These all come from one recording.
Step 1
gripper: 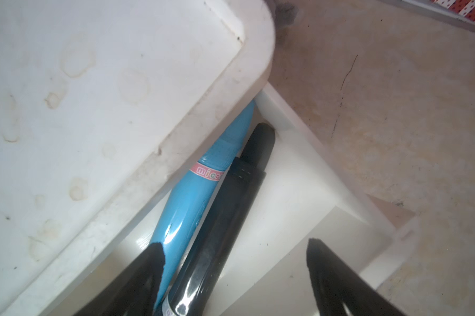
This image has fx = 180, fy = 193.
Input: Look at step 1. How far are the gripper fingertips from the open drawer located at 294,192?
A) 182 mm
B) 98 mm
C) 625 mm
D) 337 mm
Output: B
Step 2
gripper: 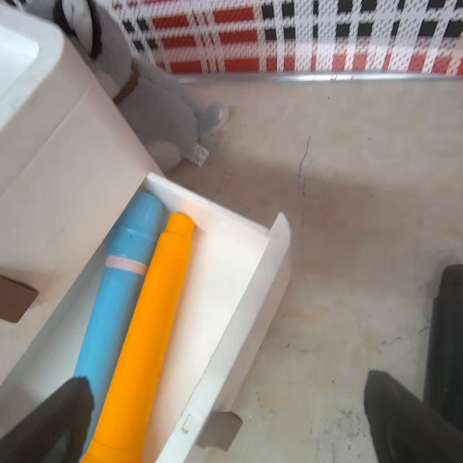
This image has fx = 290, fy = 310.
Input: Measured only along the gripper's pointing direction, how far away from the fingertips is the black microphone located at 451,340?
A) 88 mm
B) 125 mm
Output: B
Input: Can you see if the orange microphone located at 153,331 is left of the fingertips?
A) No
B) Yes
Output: B
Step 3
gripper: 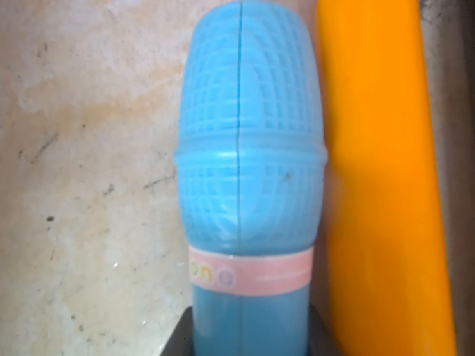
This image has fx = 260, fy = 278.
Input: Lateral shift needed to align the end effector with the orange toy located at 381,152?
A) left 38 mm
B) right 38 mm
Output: B
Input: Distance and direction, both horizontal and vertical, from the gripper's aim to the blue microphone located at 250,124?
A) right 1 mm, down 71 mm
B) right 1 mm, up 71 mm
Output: B
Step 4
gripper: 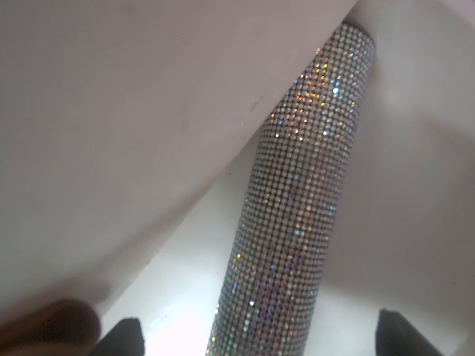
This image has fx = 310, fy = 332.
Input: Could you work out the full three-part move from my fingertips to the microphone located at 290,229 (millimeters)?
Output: right 13 mm, up 13 mm, forward 36 mm
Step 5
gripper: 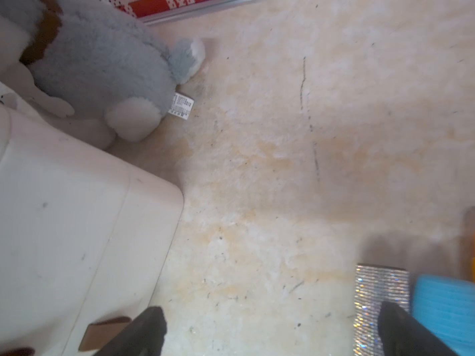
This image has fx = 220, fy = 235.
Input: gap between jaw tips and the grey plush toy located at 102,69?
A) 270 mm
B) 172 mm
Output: A
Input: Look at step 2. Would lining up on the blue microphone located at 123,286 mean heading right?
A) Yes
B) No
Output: B
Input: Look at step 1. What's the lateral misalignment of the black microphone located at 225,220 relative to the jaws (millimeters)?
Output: left 7 mm
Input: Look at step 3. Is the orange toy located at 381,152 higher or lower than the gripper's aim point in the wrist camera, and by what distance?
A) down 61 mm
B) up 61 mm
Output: B
